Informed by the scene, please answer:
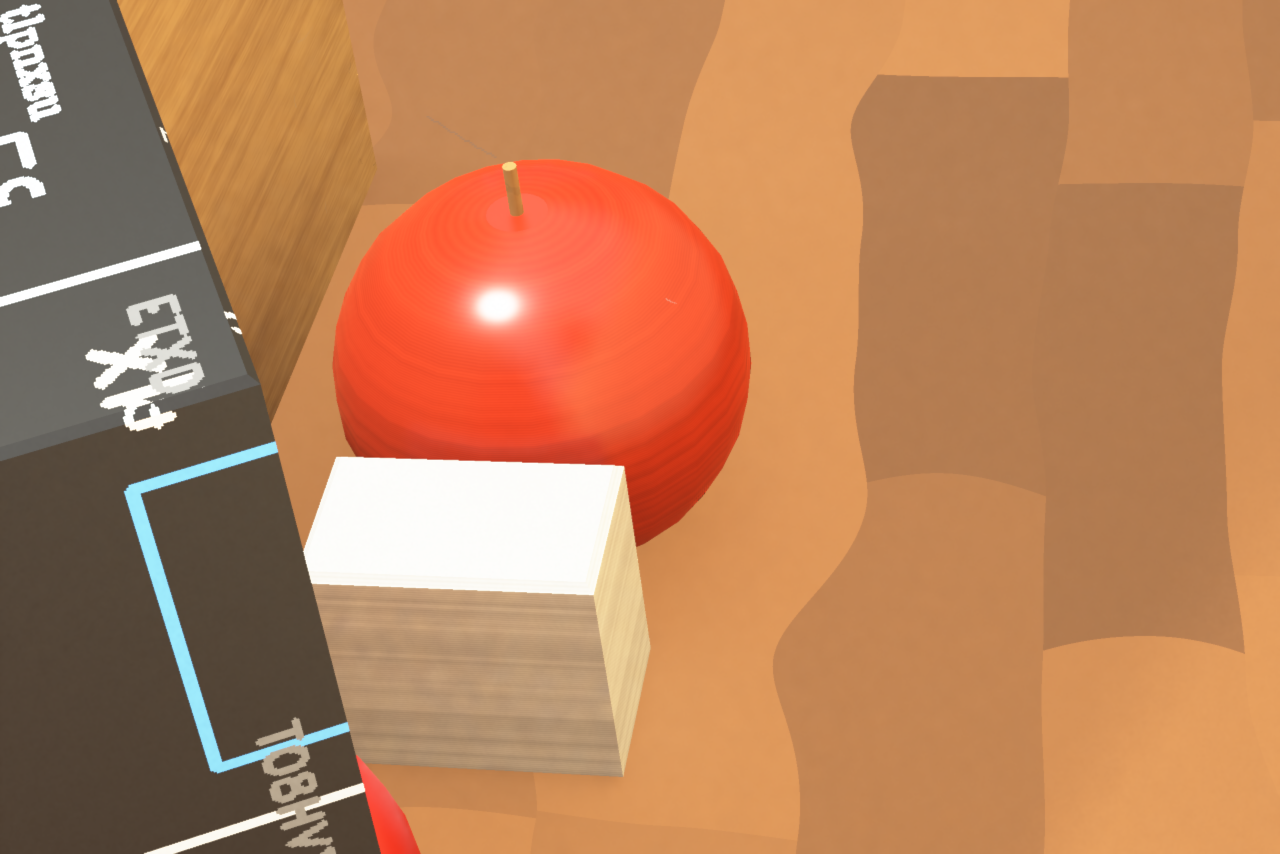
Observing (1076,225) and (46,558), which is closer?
(46,558)

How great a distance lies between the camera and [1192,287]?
0.57m

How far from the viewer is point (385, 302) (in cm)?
49.7

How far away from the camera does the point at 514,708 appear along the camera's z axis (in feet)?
1.58

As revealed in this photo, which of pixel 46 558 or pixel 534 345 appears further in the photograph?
pixel 534 345

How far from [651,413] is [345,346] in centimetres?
5.9

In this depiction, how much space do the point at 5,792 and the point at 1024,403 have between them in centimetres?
33.2

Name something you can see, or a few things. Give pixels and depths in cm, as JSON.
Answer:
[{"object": "block", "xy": [482, 612], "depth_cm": 46.7}]

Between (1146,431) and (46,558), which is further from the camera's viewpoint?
(1146,431)

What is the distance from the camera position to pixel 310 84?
58.7cm

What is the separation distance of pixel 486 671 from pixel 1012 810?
0.09m

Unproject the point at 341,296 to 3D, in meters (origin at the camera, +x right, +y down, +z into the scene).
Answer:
(-0.064, -0.028, 0.602)

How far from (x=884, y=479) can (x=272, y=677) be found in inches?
11.76

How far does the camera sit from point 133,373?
0.23 metres

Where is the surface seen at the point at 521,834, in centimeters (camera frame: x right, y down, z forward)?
(-2.1, 7.0, 48.4)

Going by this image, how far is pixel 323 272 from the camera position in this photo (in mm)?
601

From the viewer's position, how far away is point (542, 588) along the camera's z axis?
46.1cm

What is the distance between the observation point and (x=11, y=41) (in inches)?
10.83
